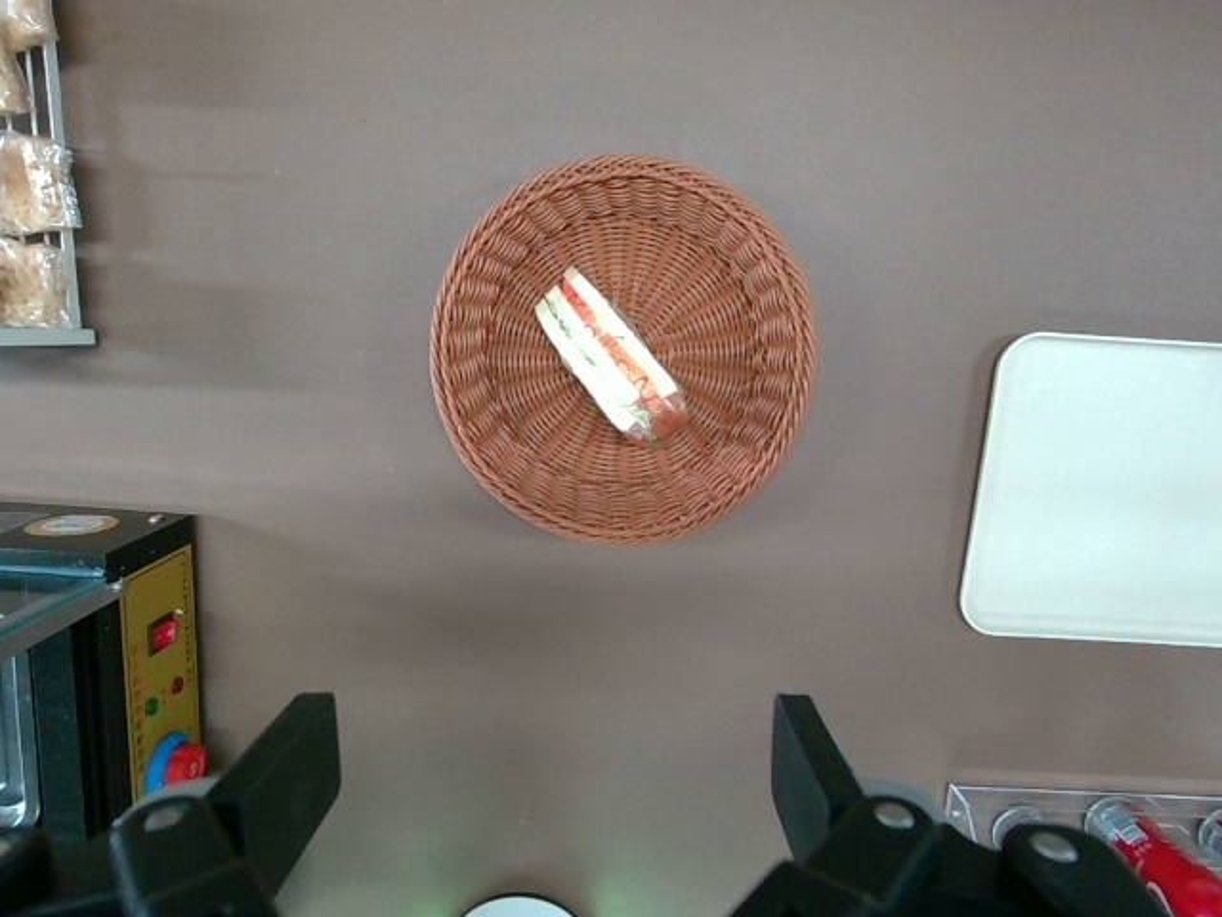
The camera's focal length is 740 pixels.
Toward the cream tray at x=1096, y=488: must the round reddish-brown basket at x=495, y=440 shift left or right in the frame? Right.
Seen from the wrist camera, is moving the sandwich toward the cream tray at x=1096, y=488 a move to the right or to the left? Right.
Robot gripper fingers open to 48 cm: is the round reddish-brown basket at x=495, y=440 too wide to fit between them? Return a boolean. False
